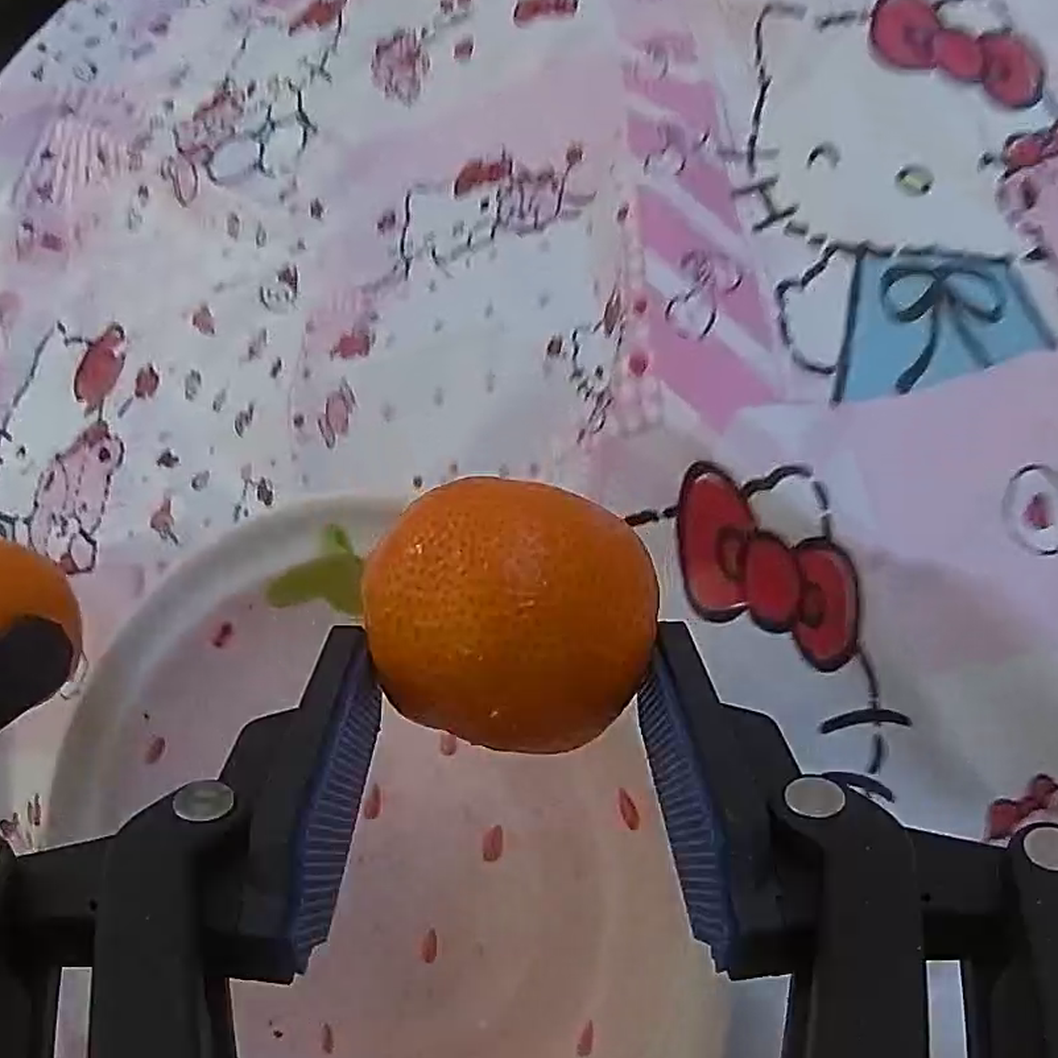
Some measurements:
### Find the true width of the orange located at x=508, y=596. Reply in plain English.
To grasp the orange located at x=508, y=596, the gripper must open about 4 centimeters.

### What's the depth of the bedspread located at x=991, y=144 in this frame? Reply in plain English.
The distance between the lens and the bedspread located at x=991, y=144 is 17 centimeters.

